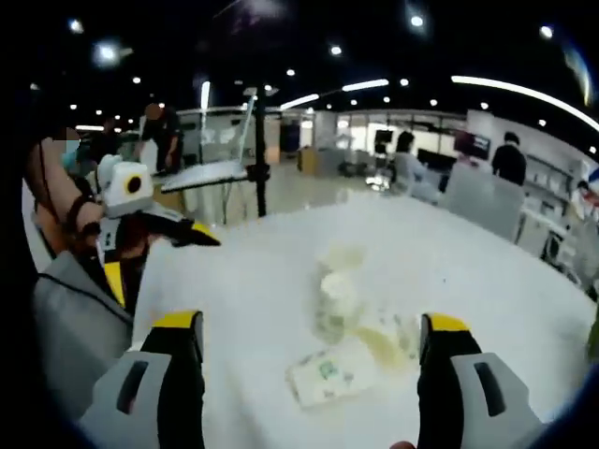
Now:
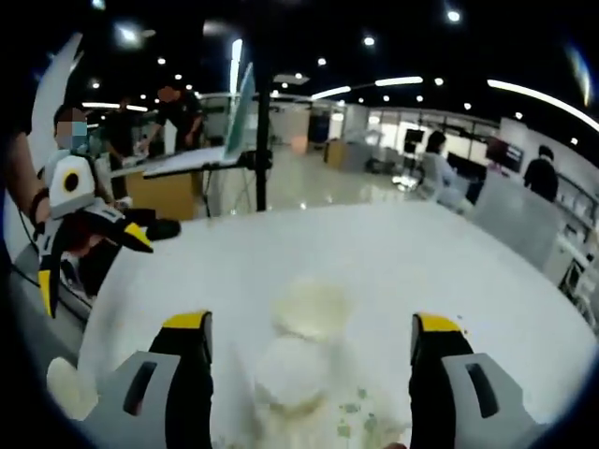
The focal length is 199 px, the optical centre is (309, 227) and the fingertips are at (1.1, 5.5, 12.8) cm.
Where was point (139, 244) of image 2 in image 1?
[208, 240]
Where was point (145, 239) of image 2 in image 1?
[213, 235]
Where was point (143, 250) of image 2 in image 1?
[213, 244]
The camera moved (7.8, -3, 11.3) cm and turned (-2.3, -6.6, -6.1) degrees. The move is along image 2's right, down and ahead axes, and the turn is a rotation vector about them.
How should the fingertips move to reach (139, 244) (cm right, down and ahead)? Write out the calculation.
Same point in image 1: (208, 240)
Lens distortion: too large to triangulate
Depth ≈ 16.7 cm
Right of the camera ≈ -19.6 cm
Down from the camera ≈ 2.0 cm
From the fingertips = (right, down, depth) - fingertips = (-19.6, 2.0, 16.7) - (1.1, 5.5, 12.8) = (-20.7, -3.5, 3.9) cm
If I closed now, would that point be between the fingertips? no
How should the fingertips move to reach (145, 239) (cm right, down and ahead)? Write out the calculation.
Same point in image 1: (213, 235)
Lens distortion: too large to triangulate
Depth ≈ 17.2 cm
Right of the camera ≈ -19.0 cm
Down from the camera ≈ 1.5 cm
From the fingertips = (right, down, depth) - fingertips = (-19.0, 1.5, 17.2) - (1.1, 5.5, 12.8) = (-20.1, -4.0, 4.4) cm
If I closed now, would that point be between the fingertips? no
